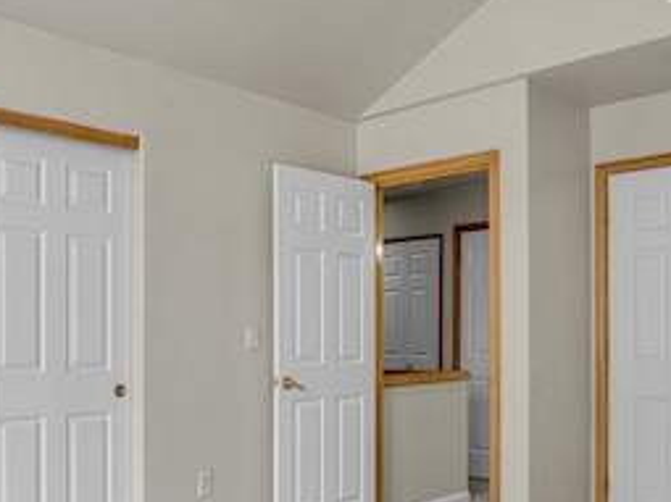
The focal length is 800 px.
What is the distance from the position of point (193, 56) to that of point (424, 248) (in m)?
3.62

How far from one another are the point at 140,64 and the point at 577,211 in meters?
2.47

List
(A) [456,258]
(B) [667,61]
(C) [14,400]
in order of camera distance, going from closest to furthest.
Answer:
(C) [14,400]
(B) [667,61]
(A) [456,258]

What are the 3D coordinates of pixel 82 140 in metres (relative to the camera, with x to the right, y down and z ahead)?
(-1.14, -0.49, 3.54)

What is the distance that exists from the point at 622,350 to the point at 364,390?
1427 mm

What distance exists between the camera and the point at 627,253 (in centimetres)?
457

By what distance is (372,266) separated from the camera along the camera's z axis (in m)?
4.70

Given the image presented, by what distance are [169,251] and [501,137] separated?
1.78 meters

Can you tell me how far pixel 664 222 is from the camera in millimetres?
4462

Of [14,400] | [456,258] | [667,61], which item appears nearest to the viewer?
[14,400]

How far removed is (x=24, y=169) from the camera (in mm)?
3334

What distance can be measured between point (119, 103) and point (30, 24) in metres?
0.51

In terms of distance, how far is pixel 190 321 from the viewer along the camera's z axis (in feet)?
12.6

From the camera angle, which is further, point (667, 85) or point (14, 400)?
point (667, 85)

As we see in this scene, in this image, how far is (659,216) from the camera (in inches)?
176

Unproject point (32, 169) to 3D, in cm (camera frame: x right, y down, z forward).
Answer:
(-131, -35, 336)

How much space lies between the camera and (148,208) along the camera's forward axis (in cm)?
370

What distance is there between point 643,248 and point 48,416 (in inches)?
127

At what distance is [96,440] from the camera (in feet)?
11.4

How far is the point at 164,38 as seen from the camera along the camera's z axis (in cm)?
365

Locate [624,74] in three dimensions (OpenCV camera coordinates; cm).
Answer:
(139, -84, 415)

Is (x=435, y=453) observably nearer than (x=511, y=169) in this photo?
No

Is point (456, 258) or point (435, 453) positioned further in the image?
point (456, 258)
